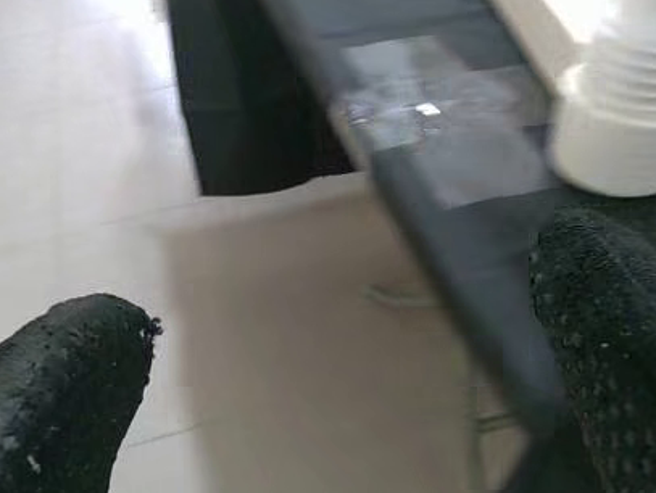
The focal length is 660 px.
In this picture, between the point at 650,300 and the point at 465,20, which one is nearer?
the point at 650,300

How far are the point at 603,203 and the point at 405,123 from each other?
0.324 ft

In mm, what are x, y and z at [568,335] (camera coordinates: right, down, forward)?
(33, 12, 90)

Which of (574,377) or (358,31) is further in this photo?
(358,31)

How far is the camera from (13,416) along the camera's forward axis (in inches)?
2.54

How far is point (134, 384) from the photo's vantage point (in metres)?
0.096

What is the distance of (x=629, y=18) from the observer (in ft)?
0.775

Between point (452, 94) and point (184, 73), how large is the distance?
771 mm

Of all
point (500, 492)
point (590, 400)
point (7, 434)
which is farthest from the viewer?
point (500, 492)

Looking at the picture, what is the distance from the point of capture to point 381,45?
0.373m

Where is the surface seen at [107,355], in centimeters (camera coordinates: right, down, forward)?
(-2.9, 1.4, 8.5)

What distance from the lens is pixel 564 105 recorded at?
0.277 m

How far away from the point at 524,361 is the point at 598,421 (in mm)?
138

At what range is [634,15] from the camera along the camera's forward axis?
9.22 inches

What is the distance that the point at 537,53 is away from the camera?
345mm

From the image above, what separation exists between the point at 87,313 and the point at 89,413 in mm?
15

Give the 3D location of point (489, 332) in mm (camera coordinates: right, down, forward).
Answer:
(55, 30, 227)

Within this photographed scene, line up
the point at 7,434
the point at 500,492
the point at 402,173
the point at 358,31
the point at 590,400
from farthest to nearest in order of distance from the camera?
the point at 358,31 → the point at 402,173 → the point at 500,492 → the point at 590,400 → the point at 7,434

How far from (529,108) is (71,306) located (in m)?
0.276

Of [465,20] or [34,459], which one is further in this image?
[465,20]

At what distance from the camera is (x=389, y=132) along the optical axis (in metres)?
0.315

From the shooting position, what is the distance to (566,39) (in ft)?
1.042

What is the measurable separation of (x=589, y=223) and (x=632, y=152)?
0.178 m
